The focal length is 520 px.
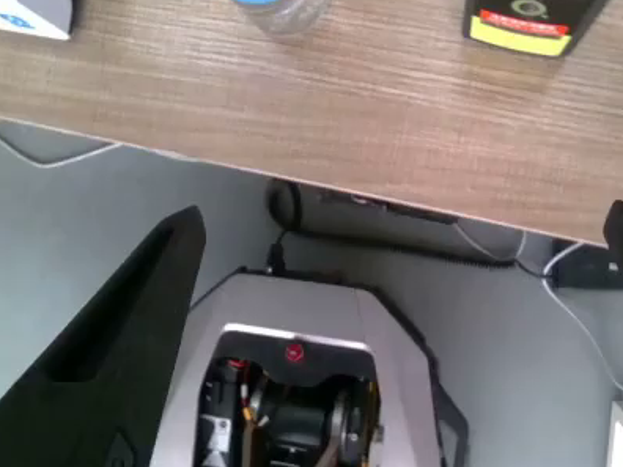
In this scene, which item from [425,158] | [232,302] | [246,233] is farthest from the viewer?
[246,233]

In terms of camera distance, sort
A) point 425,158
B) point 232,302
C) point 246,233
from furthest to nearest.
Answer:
point 246,233, point 232,302, point 425,158

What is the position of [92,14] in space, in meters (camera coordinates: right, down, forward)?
(-0.149, -0.149, 0.369)

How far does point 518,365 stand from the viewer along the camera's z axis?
0.948 m

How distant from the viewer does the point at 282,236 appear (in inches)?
42.29

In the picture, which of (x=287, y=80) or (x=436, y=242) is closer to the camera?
(x=287, y=80)

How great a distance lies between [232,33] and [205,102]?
48mm

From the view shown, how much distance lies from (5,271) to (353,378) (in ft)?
2.952

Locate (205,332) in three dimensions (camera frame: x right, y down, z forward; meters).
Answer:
(-0.158, 0.150, 0.790)

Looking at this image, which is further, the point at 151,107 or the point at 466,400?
the point at 466,400

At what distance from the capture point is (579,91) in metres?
0.289

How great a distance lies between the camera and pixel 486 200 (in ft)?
0.992

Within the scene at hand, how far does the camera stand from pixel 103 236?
118.0 cm

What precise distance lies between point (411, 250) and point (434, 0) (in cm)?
72.8

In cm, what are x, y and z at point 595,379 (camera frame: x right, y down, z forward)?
(53.8, 27.7, 91.3)

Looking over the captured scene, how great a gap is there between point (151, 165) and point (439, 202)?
959 millimetres

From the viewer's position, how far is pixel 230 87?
346mm

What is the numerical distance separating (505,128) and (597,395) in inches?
32.76

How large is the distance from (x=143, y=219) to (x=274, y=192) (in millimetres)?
302

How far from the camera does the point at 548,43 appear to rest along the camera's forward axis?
0.265 m

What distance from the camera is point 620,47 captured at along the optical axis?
0.283 m

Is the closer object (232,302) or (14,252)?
(232,302)

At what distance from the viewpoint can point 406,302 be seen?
100.5 cm
